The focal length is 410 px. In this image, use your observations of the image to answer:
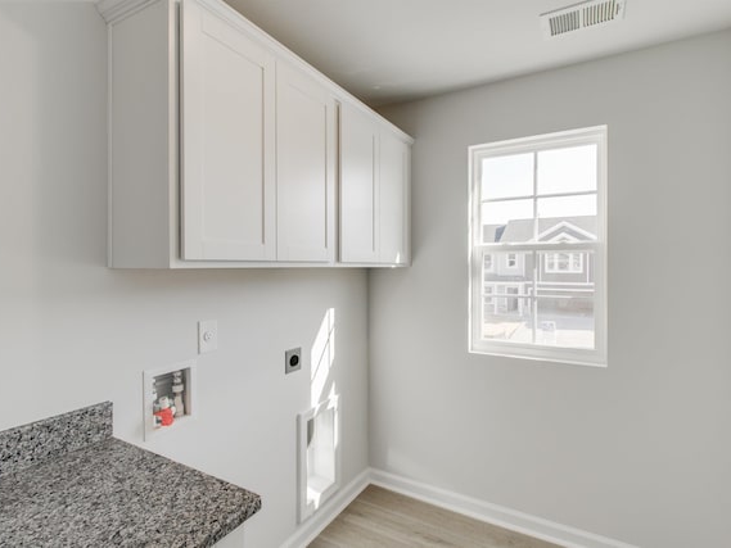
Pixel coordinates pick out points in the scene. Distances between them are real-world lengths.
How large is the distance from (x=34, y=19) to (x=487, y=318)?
237 cm

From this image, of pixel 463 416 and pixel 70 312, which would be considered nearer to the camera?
pixel 70 312

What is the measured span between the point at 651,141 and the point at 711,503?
67.9 inches

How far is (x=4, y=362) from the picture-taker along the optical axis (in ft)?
3.74

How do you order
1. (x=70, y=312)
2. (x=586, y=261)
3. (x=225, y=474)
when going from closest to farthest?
1. (x=70, y=312)
2. (x=225, y=474)
3. (x=586, y=261)

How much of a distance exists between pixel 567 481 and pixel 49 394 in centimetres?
237

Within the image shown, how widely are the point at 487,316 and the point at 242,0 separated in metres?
2.02

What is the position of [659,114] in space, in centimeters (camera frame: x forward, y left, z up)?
(195, -141, 77)

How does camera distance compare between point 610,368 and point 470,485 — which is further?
point 470,485

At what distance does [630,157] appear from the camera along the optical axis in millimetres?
2016

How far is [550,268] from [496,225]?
399 millimetres

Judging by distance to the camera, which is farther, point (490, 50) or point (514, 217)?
point (514, 217)

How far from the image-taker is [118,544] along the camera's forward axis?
0.83 metres

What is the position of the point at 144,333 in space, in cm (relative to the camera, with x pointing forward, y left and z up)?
(147, 78, -21)

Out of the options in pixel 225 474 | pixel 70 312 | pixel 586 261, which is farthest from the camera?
pixel 586 261

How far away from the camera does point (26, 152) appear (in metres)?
1.18

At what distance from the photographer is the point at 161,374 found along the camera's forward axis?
1515 millimetres

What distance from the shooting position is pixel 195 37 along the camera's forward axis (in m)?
1.26

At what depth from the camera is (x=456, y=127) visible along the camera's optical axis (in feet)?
8.14

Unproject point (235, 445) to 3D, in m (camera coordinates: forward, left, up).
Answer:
(1.82, 0.57, -0.76)

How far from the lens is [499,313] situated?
8.06 feet

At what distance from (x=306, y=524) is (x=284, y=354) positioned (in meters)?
0.96

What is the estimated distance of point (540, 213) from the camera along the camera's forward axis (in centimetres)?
232
